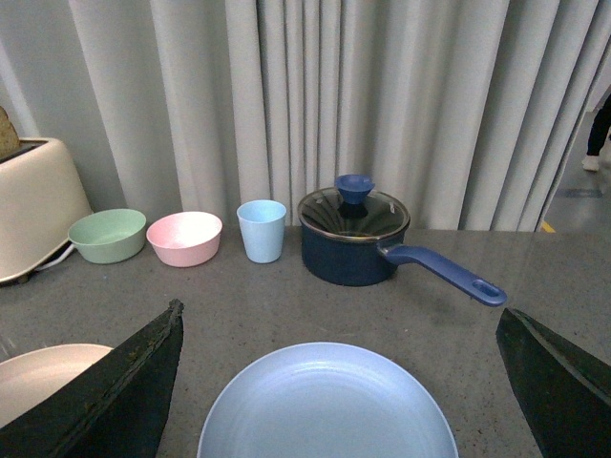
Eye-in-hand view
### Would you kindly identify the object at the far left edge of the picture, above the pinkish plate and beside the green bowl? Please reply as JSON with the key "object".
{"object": "toaster"}

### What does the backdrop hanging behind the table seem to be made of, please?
It seems to be made of light grey fabric, like a curtain.

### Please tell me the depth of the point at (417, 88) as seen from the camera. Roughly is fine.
approx. 581mm

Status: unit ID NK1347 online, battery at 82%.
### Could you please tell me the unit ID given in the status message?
NK1347

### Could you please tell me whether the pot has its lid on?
Yes, the pot has its lid on.

